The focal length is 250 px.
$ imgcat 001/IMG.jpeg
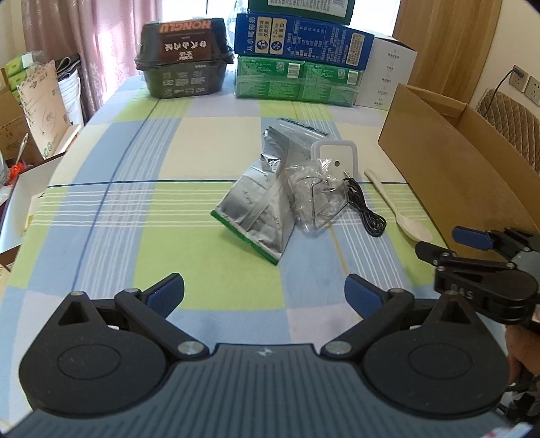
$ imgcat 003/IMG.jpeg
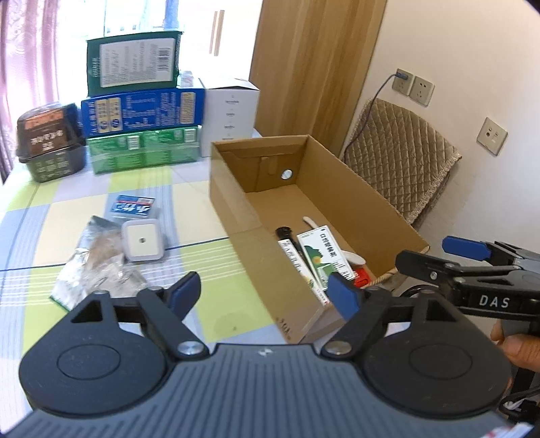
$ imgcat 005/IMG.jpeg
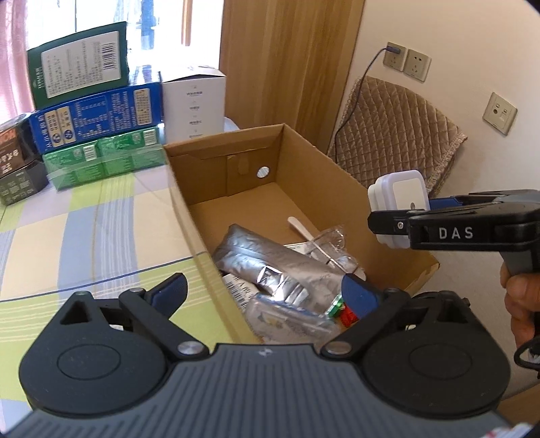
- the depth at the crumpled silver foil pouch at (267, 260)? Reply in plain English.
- It's roughly 284 mm from the lens.
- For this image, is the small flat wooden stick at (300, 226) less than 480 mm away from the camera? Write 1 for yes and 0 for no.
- 1
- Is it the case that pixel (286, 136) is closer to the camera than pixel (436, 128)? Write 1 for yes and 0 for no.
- 1
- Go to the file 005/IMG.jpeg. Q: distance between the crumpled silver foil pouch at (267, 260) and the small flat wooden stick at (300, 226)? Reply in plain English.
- My estimate is 118 mm.
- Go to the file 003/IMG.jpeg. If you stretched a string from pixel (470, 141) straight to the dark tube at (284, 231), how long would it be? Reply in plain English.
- Best guess: 633 mm.
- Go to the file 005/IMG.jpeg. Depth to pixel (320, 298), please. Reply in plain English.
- Estimated at 252 mm.
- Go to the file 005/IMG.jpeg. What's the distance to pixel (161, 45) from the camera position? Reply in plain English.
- 1350 mm, roughly.
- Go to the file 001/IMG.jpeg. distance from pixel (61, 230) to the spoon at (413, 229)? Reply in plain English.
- About 441 mm, straight-line.
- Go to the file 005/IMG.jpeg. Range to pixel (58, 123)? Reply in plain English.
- That's 323 mm.
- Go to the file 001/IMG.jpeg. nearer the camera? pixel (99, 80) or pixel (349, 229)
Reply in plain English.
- Pixel (349, 229) is closer to the camera.
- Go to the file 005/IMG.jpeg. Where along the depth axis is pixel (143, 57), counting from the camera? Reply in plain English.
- About 1405 mm.
